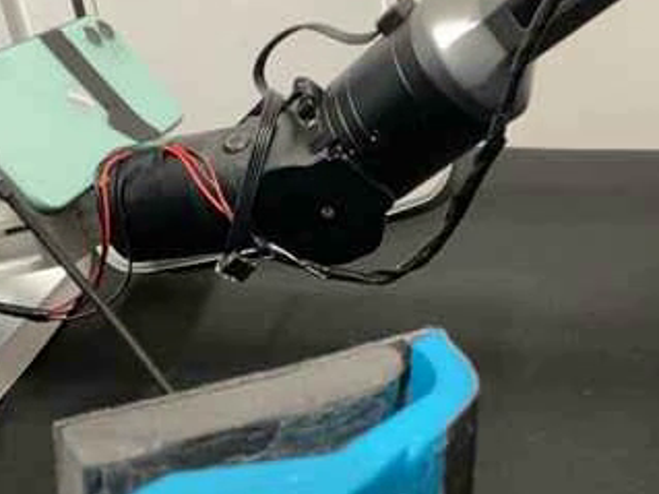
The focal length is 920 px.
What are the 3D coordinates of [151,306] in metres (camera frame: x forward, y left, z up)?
(0.597, 0.116, -0.039)

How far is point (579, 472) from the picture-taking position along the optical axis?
407 mm

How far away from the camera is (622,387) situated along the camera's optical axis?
0.458 meters

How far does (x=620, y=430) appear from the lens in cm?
42.8

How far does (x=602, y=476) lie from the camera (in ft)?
1.320

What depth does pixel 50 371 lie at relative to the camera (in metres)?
0.541

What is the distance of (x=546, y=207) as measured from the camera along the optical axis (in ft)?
2.147

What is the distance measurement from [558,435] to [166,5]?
0.351 m

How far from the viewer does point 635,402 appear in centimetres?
44.7

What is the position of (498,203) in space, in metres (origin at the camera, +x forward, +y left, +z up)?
(0.672, -0.123, 0.031)

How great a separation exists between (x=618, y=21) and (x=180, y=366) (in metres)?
0.420

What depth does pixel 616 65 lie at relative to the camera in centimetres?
71.4

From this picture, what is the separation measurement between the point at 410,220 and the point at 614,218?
0.455 feet

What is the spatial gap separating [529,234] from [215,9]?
25.3 centimetres

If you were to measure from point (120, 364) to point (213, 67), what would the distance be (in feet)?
0.667

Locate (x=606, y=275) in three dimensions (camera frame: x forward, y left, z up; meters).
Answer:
(0.558, -0.166, -0.018)

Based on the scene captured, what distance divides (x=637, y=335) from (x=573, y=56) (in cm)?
29.7

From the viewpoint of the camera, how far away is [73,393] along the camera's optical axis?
1.689 feet
